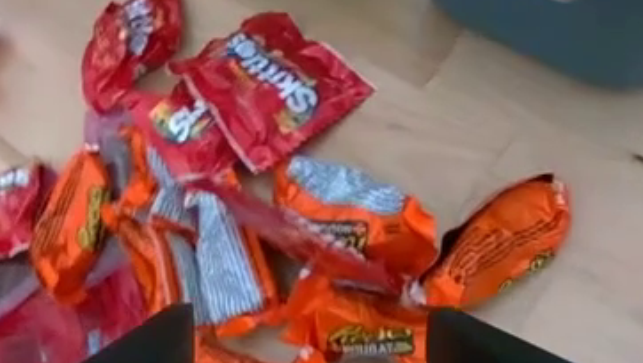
Operator: If someone accidentally deleted half the image and the part of the teal bin located at column 617, row 34 vanished, which half went, left or right?
Options: left | right
Robot: right
Operator: Drag the teal bin located at column 617, row 34 horizontally toward the nearest side edge of the frame. Which of its sides is at the back, right or left?
Options: left | right
Robot: left
